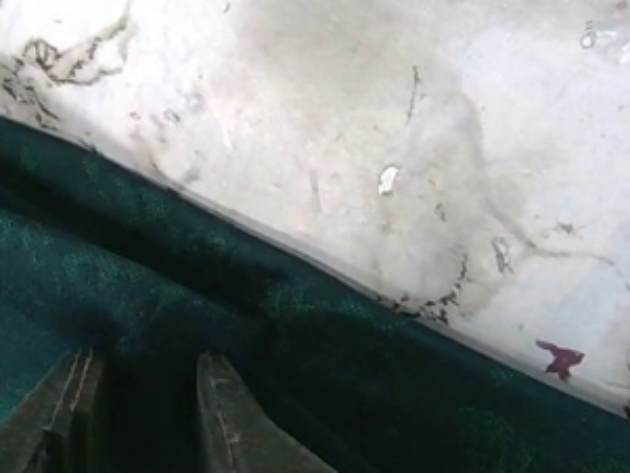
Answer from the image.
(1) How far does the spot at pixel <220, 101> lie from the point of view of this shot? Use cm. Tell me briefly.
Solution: About 14.9cm.
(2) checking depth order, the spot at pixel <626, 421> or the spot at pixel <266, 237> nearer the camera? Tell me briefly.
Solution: That's the spot at pixel <626, 421>.
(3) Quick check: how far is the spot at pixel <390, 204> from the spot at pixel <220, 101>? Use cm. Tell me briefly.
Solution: 3.6cm or so.
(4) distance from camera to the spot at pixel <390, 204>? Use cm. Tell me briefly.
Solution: About 13.9cm.
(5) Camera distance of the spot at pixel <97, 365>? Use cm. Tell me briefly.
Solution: 13.3cm from the camera.
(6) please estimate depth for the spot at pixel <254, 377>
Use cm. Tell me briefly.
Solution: The camera is 14.3cm from the spot at pixel <254, 377>.
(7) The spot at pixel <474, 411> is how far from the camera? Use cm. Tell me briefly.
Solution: Maybe 13.2cm.
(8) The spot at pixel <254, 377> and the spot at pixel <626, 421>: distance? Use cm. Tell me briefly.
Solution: I get 5.8cm.
